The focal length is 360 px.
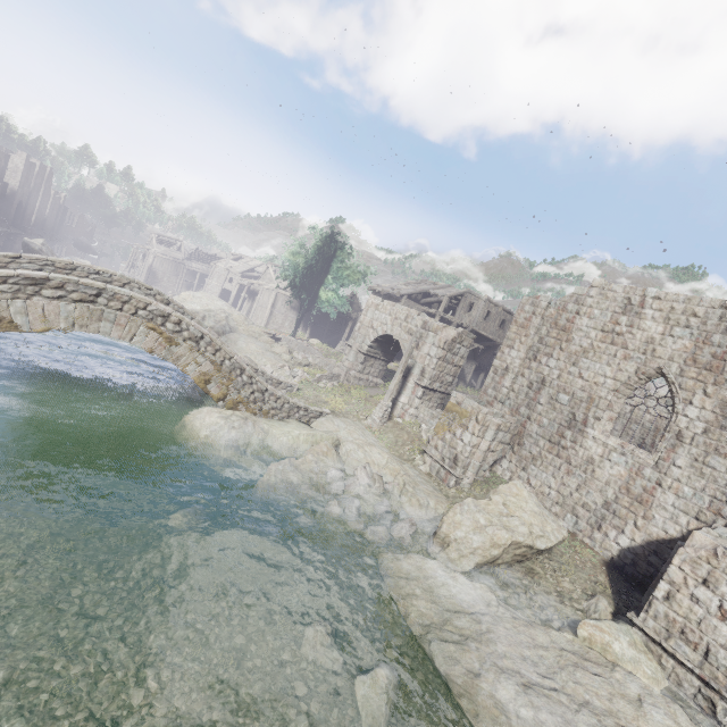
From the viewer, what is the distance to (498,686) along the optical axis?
7.27 metres

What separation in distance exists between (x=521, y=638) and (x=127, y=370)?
20099 millimetres

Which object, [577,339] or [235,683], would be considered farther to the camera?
[577,339]

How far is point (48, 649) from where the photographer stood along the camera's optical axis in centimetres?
623

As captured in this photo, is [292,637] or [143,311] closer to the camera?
[292,637]

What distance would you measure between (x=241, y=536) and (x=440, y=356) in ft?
45.5

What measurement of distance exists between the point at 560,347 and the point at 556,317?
1417 millimetres

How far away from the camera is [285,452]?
14977 mm

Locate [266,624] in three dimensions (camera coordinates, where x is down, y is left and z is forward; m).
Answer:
(5.72, 2.13, 7.98)

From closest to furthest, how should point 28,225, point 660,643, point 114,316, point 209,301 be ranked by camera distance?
point 660,643 < point 114,316 < point 209,301 < point 28,225

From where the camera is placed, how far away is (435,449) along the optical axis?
1650 cm

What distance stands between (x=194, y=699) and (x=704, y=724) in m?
11.0

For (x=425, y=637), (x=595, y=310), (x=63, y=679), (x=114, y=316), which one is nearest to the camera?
(x=63, y=679)

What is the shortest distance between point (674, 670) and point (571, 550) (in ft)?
13.3

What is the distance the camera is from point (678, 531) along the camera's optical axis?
459 inches

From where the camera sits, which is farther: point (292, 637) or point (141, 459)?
point (141, 459)

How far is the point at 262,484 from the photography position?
12555 millimetres

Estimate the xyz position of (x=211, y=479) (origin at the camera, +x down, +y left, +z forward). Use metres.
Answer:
(3.96, 5.16, 12.36)

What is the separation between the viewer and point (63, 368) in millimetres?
16703

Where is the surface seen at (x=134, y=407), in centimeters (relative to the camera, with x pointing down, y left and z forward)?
(185, 970, 1541)

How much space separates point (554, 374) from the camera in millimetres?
15820

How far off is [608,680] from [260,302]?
4759cm

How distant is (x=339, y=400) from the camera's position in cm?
2153
